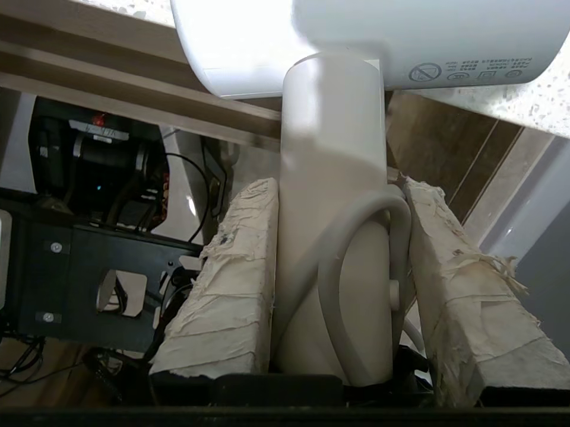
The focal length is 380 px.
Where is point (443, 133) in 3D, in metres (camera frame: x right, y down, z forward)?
(0.302, -0.152, 0.703)

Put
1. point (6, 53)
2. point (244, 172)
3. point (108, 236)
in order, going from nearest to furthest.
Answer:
point (108, 236)
point (6, 53)
point (244, 172)

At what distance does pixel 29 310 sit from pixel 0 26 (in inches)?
21.81

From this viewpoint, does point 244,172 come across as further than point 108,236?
Yes

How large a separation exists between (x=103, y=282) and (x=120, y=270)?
0.076 ft

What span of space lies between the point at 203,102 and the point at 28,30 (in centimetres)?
35.1

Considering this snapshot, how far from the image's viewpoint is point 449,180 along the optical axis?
2.135 feet

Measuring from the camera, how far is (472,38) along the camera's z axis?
0.592ft

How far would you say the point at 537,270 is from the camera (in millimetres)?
574

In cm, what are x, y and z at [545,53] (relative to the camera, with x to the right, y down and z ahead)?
(12.9, -8.0, 17.9)

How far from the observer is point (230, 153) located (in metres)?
1.11

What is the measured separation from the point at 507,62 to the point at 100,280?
0.47 m

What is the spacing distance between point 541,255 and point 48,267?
685 mm

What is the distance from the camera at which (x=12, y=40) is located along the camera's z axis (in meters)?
0.71

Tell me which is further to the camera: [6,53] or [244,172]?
[244,172]

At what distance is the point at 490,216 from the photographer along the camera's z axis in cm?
55.5

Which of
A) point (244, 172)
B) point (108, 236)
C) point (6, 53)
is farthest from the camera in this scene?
point (244, 172)

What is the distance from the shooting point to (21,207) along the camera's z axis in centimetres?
46.9

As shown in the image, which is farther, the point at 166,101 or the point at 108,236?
the point at 166,101

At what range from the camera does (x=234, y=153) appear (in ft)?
3.71

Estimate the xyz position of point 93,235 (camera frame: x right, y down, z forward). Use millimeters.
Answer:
(-225, 26, 464)

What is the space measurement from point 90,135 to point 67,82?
0.30m

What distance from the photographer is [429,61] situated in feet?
0.62
